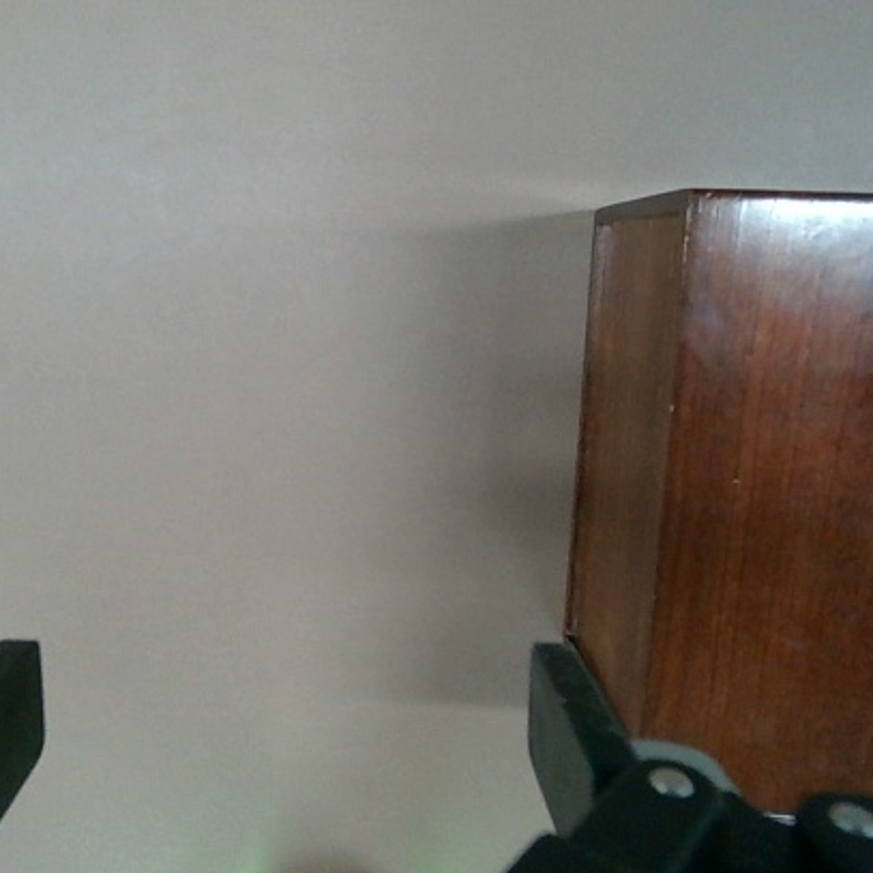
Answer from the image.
Query: side-to-side offset of the block at column 794, row 573 from fingertips
Tell me briefly.
Result: Looks like 10.0 inches to the right.
Query: please estimate depth for the block at column 794, row 573
Answer in a sentence.
Result: That's 17.3 inches.
